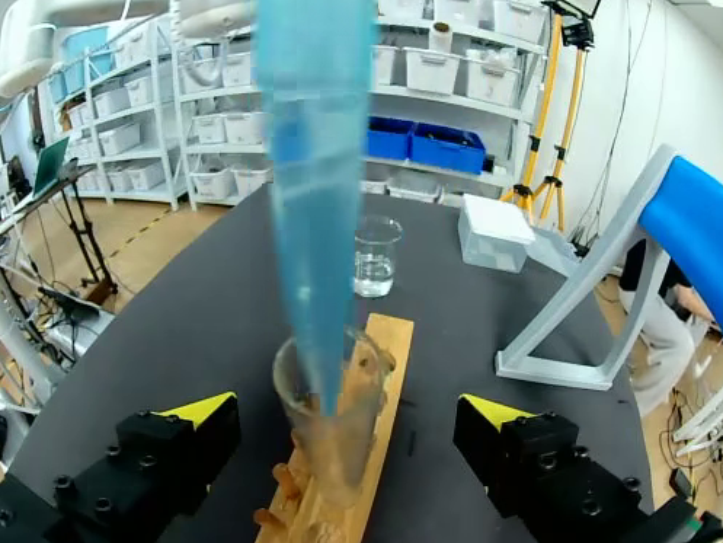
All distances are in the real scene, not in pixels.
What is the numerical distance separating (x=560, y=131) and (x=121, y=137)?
3.75 m

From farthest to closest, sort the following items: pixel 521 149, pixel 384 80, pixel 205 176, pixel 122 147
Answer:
pixel 122 147, pixel 205 176, pixel 521 149, pixel 384 80

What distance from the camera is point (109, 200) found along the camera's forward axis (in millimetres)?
2410

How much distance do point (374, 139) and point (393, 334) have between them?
5.213ft

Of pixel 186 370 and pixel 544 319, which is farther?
pixel 186 370

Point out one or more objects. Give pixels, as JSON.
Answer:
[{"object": "clear test tube", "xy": [332, 422]}]

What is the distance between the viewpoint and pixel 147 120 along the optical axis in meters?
2.31

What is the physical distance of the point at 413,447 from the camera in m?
0.23

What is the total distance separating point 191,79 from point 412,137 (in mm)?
1591

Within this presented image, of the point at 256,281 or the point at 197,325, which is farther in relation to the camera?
the point at 256,281

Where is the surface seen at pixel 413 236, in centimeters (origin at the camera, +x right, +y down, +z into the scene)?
(8.8, -5.9, 51.1)

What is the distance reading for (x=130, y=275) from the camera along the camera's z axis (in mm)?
1543

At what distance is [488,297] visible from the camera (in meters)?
0.39

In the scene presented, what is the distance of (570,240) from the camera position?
212.4cm

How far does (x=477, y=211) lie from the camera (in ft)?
1.50

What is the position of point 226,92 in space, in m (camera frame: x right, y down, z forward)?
(-0.867, -1.194, 1.630)

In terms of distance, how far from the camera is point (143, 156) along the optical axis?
2.03 metres

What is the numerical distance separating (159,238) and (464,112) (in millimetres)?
2370
